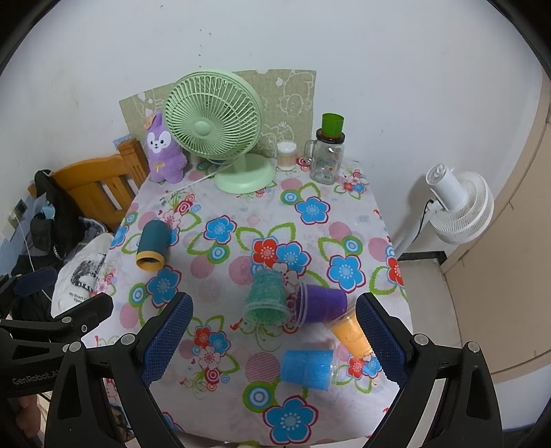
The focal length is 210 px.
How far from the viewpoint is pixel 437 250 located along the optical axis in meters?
1.14

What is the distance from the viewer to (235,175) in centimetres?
56.0

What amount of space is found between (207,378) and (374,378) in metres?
0.28

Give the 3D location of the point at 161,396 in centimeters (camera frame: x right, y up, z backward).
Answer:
(-19.9, -28.4, -25.6)

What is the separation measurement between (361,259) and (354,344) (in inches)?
7.56

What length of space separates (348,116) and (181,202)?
0.54 m

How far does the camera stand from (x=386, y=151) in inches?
23.98

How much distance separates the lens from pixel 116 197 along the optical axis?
2.354 feet

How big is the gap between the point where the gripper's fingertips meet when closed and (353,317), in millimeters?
208

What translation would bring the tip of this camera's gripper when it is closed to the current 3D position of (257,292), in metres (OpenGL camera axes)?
(-0.026, -0.051, -0.194)

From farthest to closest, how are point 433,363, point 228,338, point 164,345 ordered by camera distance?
1. point 228,338
2. point 164,345
3. point 433,363

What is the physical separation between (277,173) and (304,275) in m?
0.33

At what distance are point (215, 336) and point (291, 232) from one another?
26.7cm

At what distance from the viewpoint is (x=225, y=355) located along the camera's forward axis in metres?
0.31

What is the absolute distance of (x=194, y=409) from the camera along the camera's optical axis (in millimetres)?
249

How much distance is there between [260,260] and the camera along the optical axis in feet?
1.39

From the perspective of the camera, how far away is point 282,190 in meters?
0.55

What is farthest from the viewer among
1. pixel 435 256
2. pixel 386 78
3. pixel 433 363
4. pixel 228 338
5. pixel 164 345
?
pixel 435 256

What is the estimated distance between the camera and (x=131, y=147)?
1.742ft

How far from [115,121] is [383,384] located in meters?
0.99

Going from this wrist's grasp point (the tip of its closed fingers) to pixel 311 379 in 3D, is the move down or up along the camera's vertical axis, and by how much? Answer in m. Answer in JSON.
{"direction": "down", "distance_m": 0.160}

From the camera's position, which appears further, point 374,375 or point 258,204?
point 258,204

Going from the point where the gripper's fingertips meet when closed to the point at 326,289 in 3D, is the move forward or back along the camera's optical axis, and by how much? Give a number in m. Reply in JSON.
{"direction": "forward", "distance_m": 0.194}

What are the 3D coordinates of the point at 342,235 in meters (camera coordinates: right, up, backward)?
(0.152, 0.001, -0.455)

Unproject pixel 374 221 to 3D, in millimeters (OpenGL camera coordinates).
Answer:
(247, 35, -478)

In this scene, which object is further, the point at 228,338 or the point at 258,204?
the point at 258,204

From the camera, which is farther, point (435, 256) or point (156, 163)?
point (435, 256)
